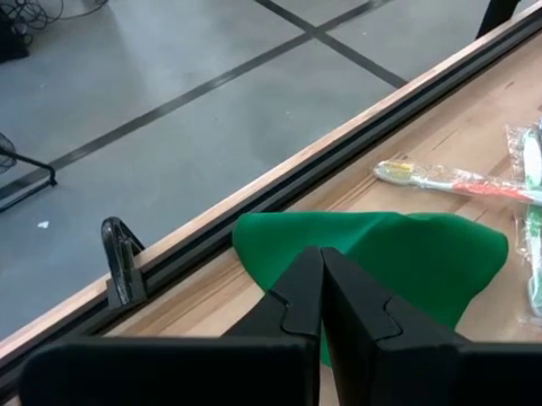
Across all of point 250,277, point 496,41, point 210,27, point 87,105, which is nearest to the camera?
point 250,277

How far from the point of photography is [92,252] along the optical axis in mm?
1368

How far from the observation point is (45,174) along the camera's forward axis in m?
1.61

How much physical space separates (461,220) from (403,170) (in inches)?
3.02

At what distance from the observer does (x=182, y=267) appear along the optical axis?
0.29 metres

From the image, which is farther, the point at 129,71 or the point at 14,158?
the point at 129,71

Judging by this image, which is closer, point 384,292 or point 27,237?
point 384,292

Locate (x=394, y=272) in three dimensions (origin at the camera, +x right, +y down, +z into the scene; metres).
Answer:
(0.080, 0.045, 0.233)

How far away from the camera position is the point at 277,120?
1.69m

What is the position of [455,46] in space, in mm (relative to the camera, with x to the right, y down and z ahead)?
(971, -821, 1872)

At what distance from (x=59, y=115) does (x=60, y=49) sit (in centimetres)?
68.4

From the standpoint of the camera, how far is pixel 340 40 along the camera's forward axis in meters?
2.03

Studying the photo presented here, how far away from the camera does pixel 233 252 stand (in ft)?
0.99

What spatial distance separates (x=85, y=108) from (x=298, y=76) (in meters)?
1.10

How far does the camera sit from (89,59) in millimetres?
2190

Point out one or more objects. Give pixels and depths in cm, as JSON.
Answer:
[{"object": "green cloth", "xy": [398, 259], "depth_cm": 23.3}, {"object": "dark rail", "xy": [297, 177], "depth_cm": 32.5}]

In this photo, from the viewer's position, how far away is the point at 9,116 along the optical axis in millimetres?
1931

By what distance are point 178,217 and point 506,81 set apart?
1.21 metres
